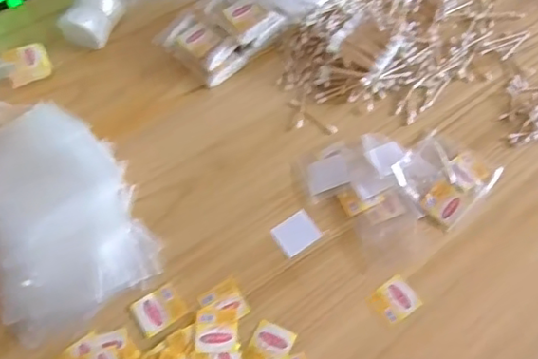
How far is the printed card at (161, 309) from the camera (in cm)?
55.8
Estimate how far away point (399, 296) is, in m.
0.565
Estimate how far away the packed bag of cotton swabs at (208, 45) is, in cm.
71.0
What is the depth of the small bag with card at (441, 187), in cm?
63.5
